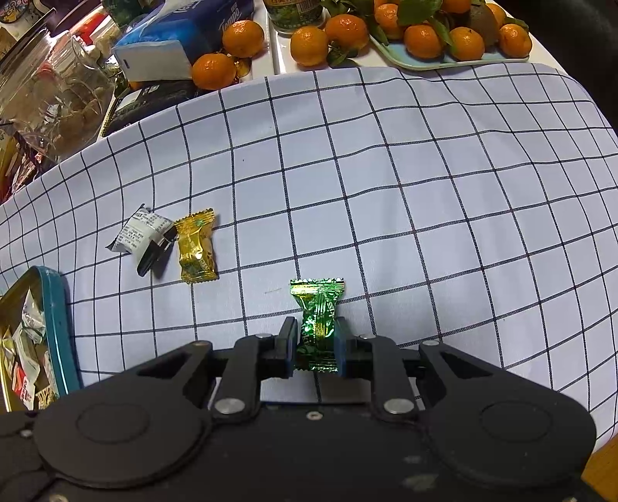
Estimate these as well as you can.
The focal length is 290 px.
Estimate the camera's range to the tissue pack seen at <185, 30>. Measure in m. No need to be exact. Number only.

0.19

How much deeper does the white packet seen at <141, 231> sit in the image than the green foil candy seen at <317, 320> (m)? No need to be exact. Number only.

0.05

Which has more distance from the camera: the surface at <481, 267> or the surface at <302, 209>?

surface at <302, 209>

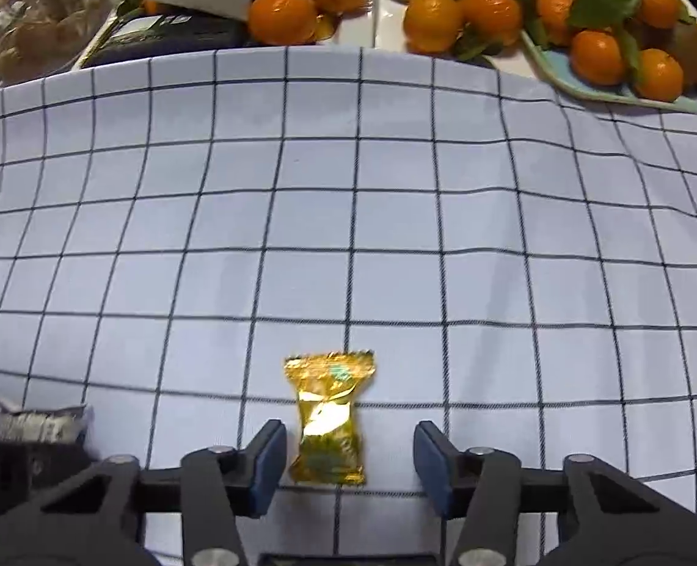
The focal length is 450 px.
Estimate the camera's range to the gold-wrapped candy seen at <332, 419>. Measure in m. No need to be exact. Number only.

0.17

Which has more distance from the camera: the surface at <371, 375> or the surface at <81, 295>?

surface at <81, 295>

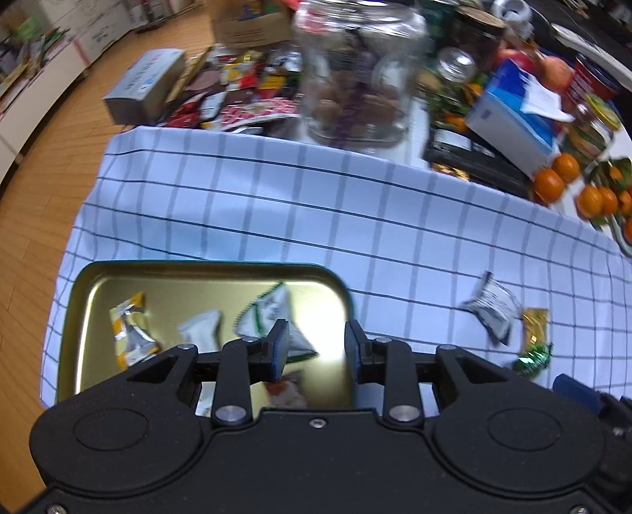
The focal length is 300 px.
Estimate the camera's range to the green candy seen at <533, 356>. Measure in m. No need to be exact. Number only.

0.21

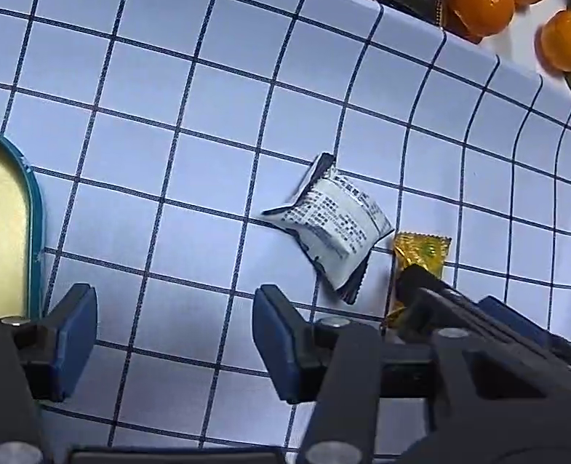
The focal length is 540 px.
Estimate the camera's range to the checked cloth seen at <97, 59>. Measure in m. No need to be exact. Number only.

0.24

